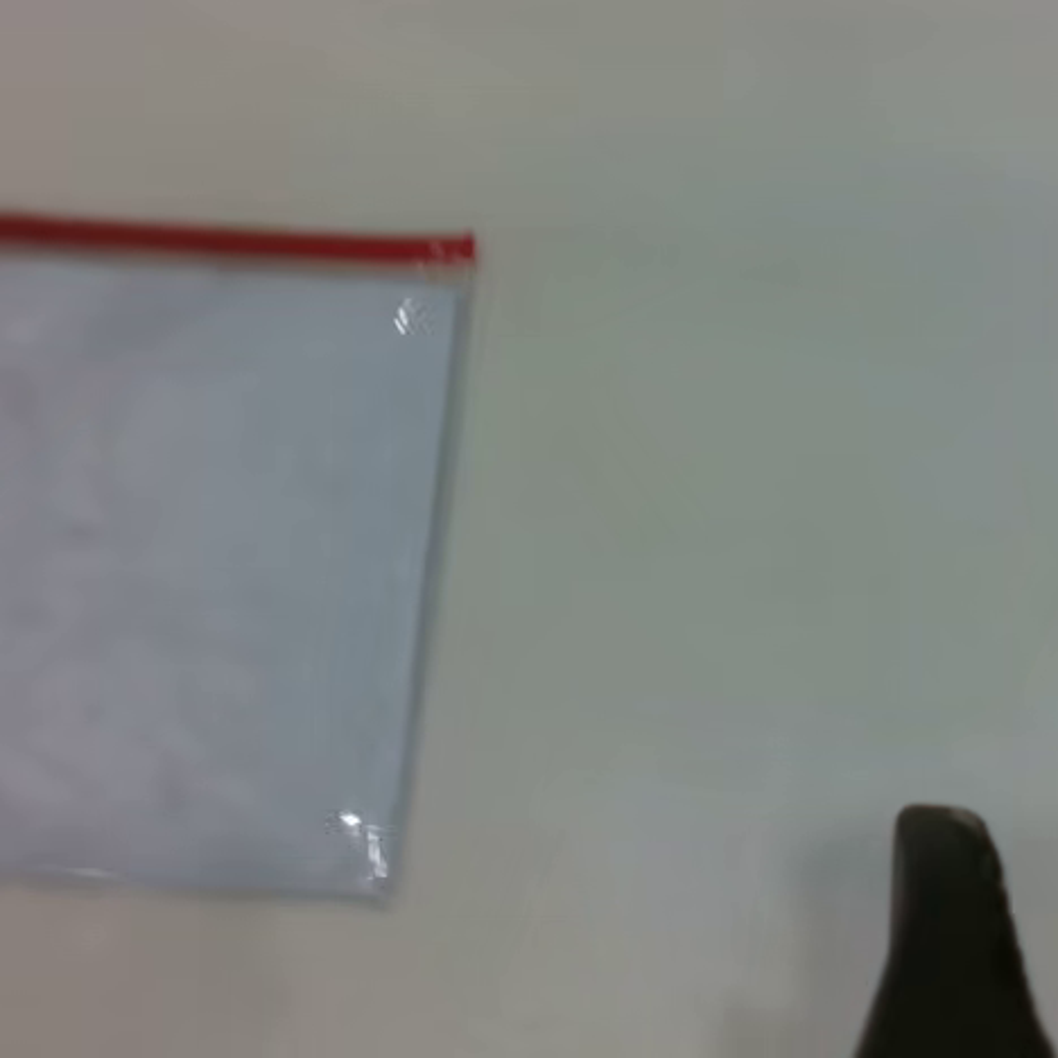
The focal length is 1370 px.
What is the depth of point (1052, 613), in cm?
46.9
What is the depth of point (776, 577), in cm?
47.2
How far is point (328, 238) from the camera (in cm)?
50.3
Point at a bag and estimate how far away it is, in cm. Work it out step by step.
Position in the image: (215, 561)
Edge pixels: (208, 889), (238, 229)
Size in the image = sqrt((238 - 208)**2 + (889 - 229)**2) = 661 px
Actual size ~ 23.2 cm
Distance from the camera = focal length * actual size / size in the image = 1370 * 23.2 / 661 = 48.1 cm
